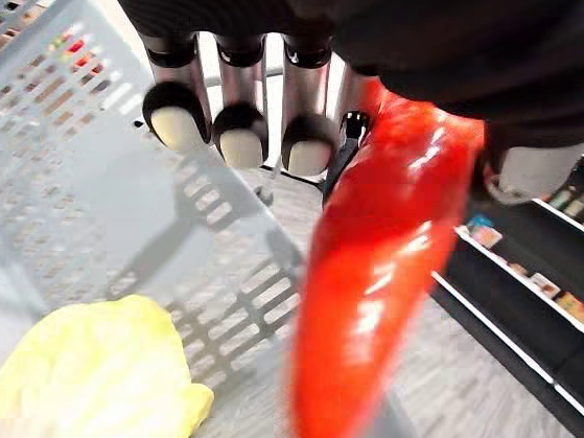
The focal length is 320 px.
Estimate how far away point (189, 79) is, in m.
0.101
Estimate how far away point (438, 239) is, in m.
0.082
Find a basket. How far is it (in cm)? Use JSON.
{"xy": [34, 107], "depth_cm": 24.4}
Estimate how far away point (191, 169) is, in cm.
21.8
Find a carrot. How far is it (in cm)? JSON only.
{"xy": [378, 264], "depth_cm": 7.7}
